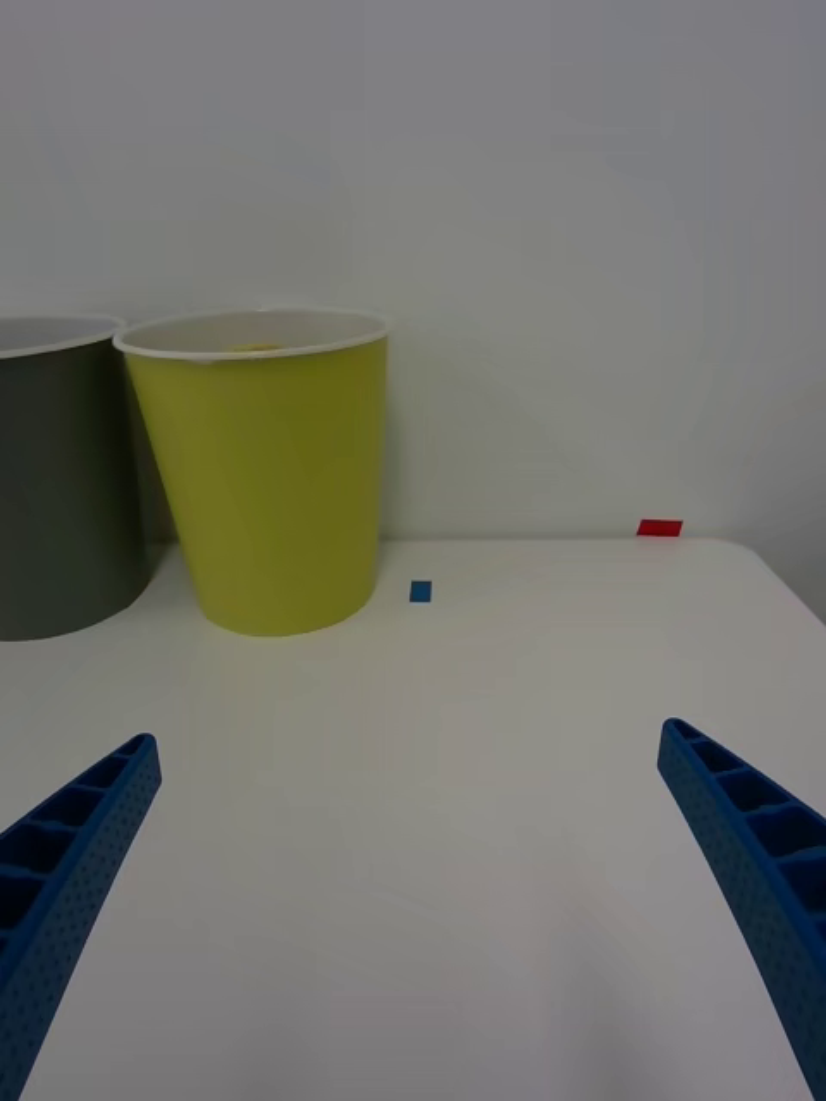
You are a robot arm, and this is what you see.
The span of the light green bin located at (276, 472) along its longest direction is 28.3 centimeters.
In reality, the light green bin located at (276, 472) is 17.5 centimeters wide.
Measured from the camera, the gray bin located at (62, 484) is 50.1 centimeters away.
The light green bin located at (276, 472) appears at a camera distance of 47.4 centimeters.
The gray bin located at (62, 484) and the light green bin located at (276, 472) are 16.7 centimeters apart.
